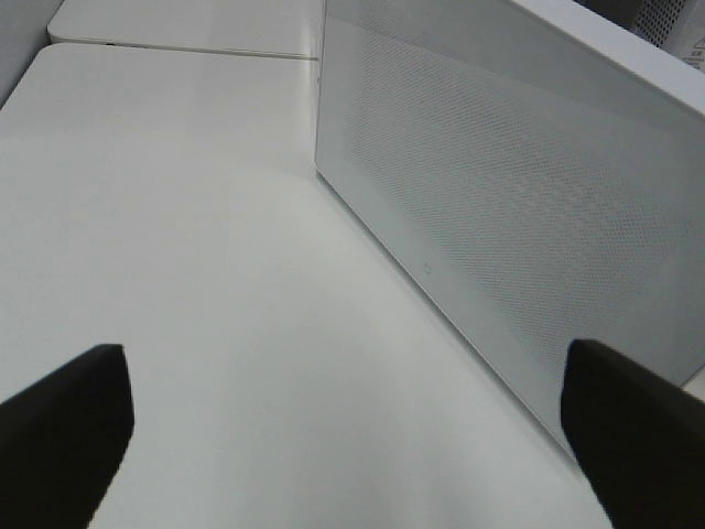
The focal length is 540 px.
Query: How distant is the microwave door at (496, 198) from pixel (552, 302)? Roughly is fine. Say it as you would aloud.
Result: Seven centimetres.
Query: how far apart pixel (334, 482) and pixel (187, 428)
Roughly is fine. Say it as you would aloud.
Result: Ten centimetres.
Query: How much distance lies between pixel (353, 63) and pixel (93, 251), point to point? Roughly is fine. Say it as you would aloud.
Result: Twenty-five centimetres.
Query: Say whether the microwave door at (496, 198) sits closer to the lens than pixel (172, 255) does. True or false?
Result: True.
Query: Along the optical axis, what's the offset from pixel (449, 478) to pixel (353, 63)? Roughly is fine. Say it as you would aloud.
Result: Six centimetres.
Query: Can you estimate how far pixel (449, 478) is from pixel (172, 255)? Roughly is fine. Say it as you would aloud.
Result: Twenty-seven centimetres.
Query: What's the z-distance of pixel (334, 482) from the camera? Roughly is fine. Say it as you would aloud.
Result: Thirty-three centimetres.
Query: Which is nearest the camera out of pixel (552, 302) and pixel (93, 251)?
Result: Pixel (552, 302).
